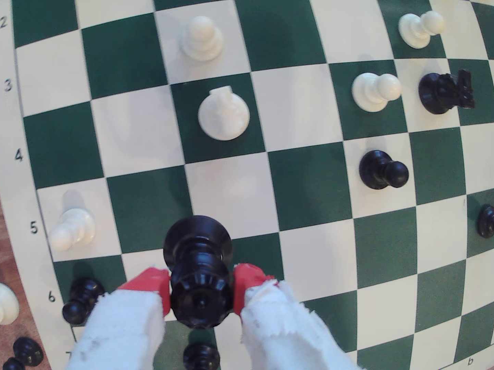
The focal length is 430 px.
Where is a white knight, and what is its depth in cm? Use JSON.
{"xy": [223, 115], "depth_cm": 14.9}
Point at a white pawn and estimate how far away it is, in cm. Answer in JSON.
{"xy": [72, 229], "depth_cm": 17.3}
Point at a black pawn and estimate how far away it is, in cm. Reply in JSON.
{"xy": [382, 170], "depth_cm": 17.2}
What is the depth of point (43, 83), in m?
0.185
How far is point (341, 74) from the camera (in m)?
0.179
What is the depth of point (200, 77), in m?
0.182
